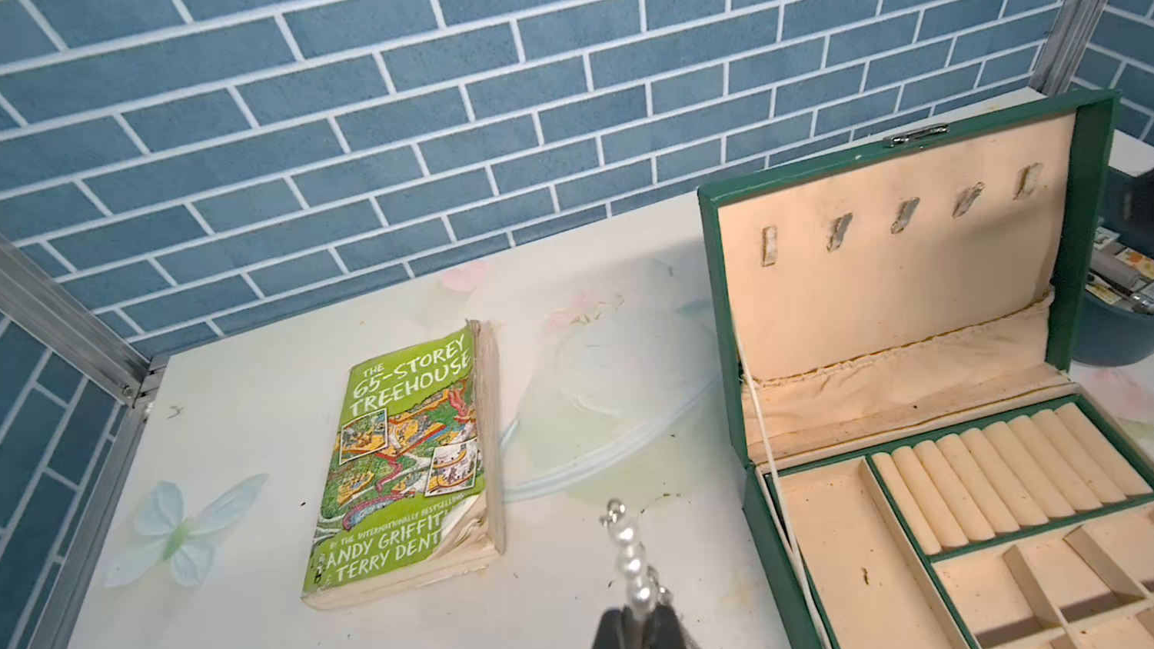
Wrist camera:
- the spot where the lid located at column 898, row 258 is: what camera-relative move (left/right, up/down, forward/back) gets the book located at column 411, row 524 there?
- Right by 31.3 cm, up by 16.6 cm and back by 4.7 cm
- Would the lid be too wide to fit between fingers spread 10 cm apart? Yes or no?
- Yes
